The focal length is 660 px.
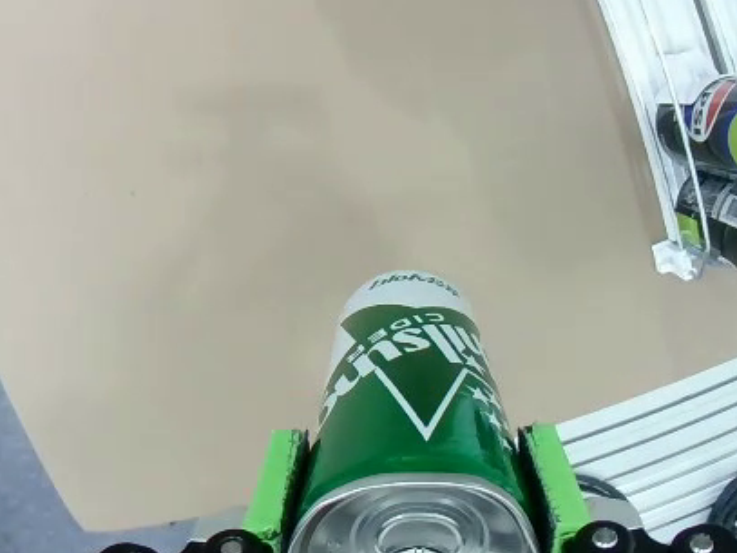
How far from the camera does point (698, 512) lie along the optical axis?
641 millimetres

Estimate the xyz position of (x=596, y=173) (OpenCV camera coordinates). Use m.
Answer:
(0.149, -0.066, 0.408)

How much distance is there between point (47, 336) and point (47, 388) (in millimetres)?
46

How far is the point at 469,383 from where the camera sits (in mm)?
145

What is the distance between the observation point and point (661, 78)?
0.378 meters

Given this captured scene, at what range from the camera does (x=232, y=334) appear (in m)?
0.447

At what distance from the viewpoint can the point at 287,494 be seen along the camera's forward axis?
12.3 centimetres

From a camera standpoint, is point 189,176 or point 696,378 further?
point 696,378

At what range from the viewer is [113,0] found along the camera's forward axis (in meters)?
0.388

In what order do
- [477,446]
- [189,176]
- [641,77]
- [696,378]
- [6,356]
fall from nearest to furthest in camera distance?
[477,446] < [641,77] < [189,176] < [6,356] < [696,378]

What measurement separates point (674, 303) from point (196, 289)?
33.4 centimetres

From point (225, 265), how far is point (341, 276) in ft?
0.257

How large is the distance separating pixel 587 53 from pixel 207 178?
260 mm

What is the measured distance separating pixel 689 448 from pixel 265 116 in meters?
0.536

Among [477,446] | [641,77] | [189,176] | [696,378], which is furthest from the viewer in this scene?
[696,378]

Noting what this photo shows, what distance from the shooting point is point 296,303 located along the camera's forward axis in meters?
0.439

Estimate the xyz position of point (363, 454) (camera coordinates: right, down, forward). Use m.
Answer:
(-0.001, 0.033, 0.119)

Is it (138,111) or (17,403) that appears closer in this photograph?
(138,111)

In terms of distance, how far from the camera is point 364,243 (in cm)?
42.6

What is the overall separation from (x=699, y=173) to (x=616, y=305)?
10.9 centimetres

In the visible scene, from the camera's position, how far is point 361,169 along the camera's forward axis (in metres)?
0.414

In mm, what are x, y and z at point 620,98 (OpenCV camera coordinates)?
(164, -113, 395)

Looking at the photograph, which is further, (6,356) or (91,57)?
(6,356)
